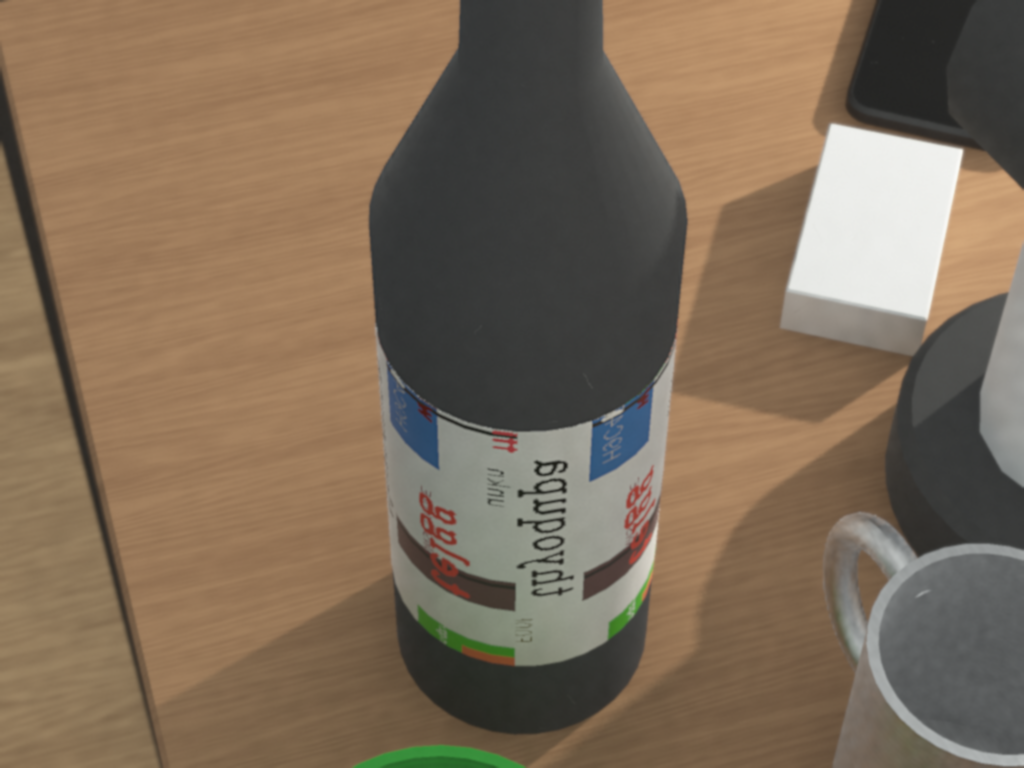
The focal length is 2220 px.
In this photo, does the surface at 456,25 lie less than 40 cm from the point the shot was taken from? no
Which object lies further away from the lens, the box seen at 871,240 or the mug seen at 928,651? box
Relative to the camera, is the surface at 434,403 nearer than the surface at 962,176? yes
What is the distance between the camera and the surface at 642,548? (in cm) 60.7
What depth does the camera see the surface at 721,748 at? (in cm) 65.1
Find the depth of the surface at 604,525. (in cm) 57.7
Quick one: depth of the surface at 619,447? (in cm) 55.2
